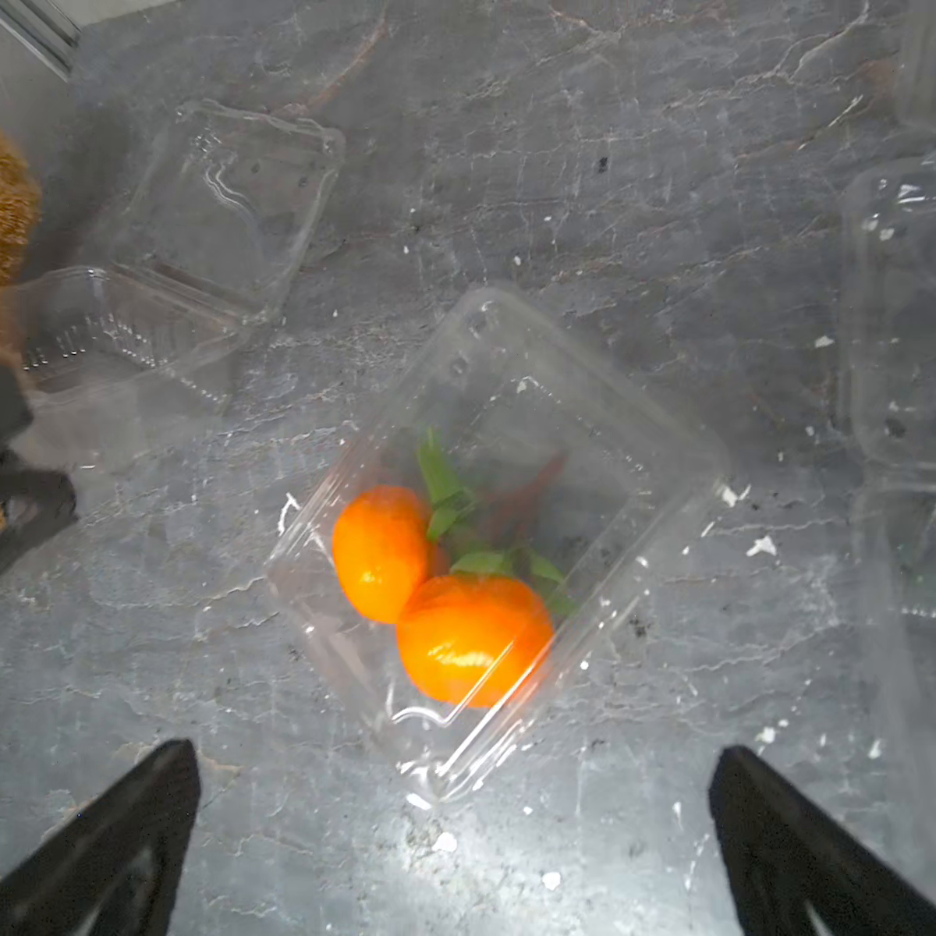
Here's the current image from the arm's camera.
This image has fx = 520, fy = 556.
| the oranges @ <472, 635> lateral position vs fingertips | Right 3 mm. |
